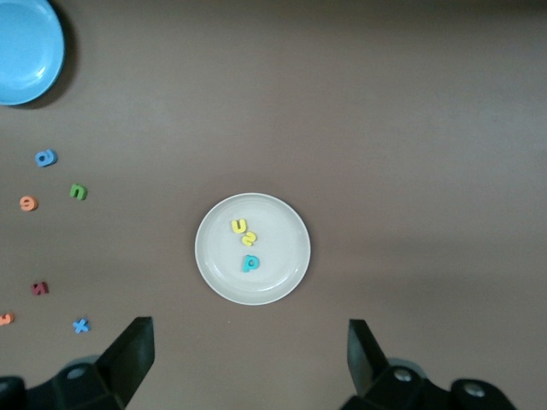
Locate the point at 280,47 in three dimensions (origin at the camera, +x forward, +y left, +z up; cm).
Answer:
(54.9, -0.9, 26.5)

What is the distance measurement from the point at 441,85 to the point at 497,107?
0.337 feet

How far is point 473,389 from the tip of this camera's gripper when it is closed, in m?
0.097

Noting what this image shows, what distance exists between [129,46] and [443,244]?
0.642m

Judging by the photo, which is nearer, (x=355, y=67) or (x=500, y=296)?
(x=355, y=67)

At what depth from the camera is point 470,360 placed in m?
0.610

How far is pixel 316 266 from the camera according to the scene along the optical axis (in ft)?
1.953

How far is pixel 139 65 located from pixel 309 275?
470mm

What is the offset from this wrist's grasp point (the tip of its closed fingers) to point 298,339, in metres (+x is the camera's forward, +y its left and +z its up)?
(0.451, -0.054, -0.189)

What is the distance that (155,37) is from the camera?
0.552 m

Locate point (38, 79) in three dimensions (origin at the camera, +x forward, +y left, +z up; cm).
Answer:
(55.7, 40.4, 21.5)

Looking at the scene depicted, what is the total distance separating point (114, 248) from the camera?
0.602 m

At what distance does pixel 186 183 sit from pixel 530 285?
642mm

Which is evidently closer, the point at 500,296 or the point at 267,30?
the point at 267,30

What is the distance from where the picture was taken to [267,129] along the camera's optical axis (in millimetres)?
566

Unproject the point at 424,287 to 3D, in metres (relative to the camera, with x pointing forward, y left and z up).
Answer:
(0.595, -0.269, -0.147)

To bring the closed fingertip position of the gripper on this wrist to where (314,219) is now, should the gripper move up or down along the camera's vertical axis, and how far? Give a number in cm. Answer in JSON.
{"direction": "up", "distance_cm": 3.7}

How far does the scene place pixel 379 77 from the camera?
0.551 meters

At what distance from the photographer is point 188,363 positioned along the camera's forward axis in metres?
0.628

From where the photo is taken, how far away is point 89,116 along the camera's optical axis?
57.2cm

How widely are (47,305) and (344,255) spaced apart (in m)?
0.565

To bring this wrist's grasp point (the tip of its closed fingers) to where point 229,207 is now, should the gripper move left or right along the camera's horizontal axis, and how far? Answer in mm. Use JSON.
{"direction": "left", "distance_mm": 69}

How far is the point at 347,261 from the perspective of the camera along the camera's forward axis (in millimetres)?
592

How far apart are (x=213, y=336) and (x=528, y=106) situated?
0.685 m
